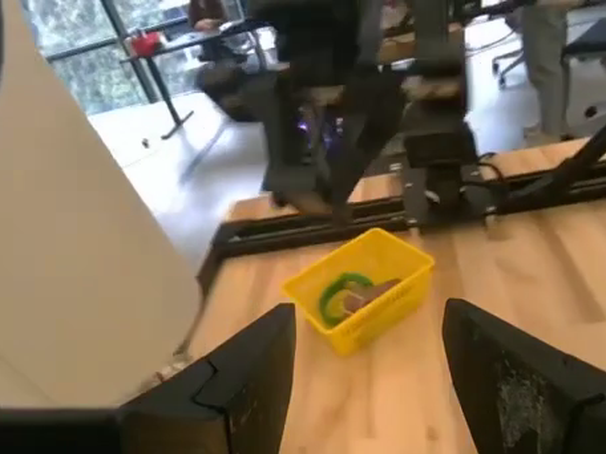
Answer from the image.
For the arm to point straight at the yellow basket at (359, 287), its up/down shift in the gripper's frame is 17 cm down.
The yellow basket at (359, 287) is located 41 cm from the end effector's fingertips.
